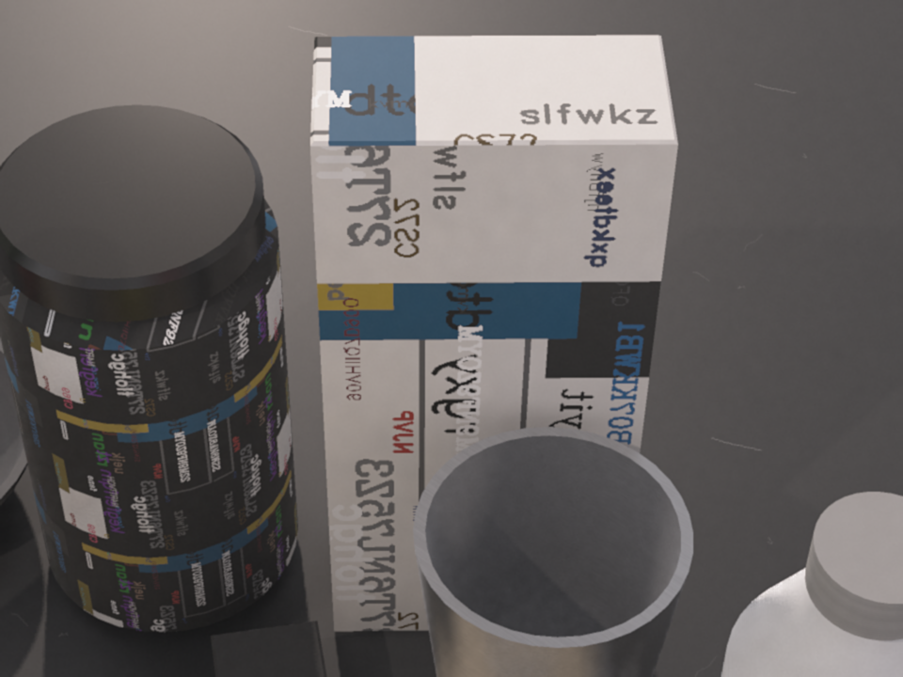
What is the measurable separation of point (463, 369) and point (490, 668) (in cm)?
7.7

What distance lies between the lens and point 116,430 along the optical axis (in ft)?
1.70

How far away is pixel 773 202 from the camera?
724 mm

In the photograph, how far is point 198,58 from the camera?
0.78 metres

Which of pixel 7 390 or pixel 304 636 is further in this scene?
pixel 7 390

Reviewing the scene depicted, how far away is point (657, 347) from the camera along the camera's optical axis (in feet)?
2.21

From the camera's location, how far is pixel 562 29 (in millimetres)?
794

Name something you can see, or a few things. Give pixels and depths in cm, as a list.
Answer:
- jar (149, 364): 50.0 cm

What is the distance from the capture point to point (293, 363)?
66.5cm

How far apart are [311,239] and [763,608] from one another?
0.30 meters

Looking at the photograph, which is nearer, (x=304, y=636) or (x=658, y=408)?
(x=304, y=636)

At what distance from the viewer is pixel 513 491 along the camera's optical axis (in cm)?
52.3

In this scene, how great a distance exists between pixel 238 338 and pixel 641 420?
107 millimetres

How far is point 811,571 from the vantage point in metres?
0.42

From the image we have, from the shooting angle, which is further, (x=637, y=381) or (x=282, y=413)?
(x=282, y=413)

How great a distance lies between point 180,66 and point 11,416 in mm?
199

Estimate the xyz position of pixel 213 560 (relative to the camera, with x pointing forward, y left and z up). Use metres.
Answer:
(0.564, 0.067, -0.063)

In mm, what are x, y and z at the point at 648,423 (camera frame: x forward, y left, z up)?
(648, -64, -28)
